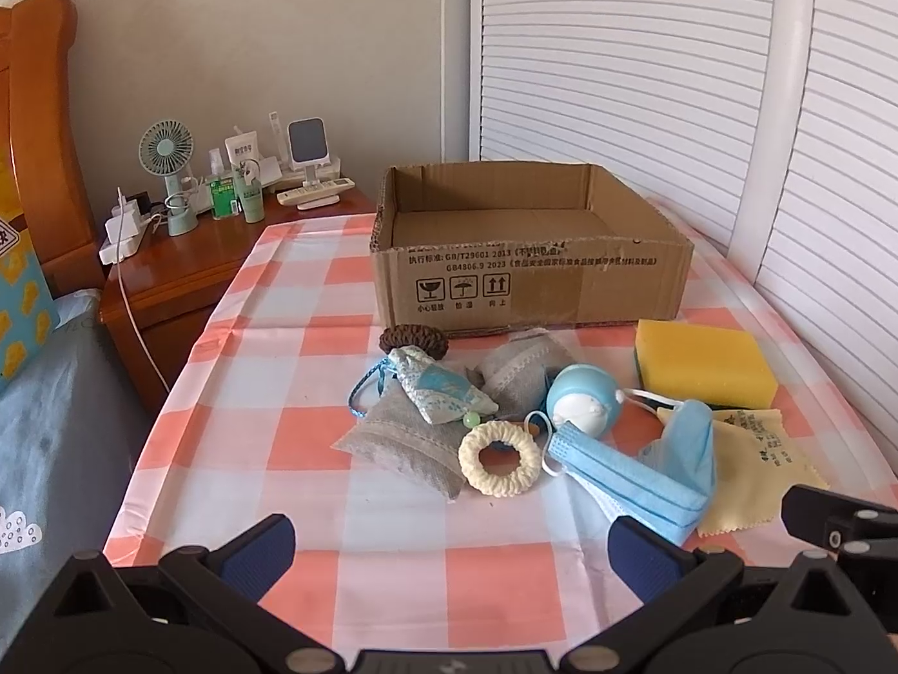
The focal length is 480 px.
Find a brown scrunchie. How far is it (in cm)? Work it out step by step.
Pixel: (423, 337)
Endpoints: (380, 336), (447, 344)
Span in the image = sqrt((447 - 380)^2 + (344 - 336)^2) = 67 px
Real span: about 4.7 cm
Depth = focal length * real span / span in the image = 480 * 4.7 / 67 = 33.7 cm
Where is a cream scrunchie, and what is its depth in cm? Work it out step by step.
Pixel: (509, 433)
Endpoints: (479, 425), (520, 493)
Span in the image = sqrt((520 - 479)^2 + (493 - 425)^2) = 79 px
Real span: about 4.4 cm
Depth = focal length * real span / span in the image = 480 * 4.4 / 79 = 26.7 cm
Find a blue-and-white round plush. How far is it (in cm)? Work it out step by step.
Pixel: (585, 395)
Endpoints: (549, 391), (620, 407)
Span in the image = sqrt((620 - 549)^2 + (407 - 391)^2) = 73 px
Real span: about 4.4 cm
Depth = focal length * real span / span in the image = 480 * 4.4 / 73 = 28.9 cm
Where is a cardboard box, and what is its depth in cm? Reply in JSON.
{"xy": [477, 247], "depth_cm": 32.3}
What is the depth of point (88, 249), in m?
0.617
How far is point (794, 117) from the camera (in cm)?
34.8
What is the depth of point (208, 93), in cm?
73.0
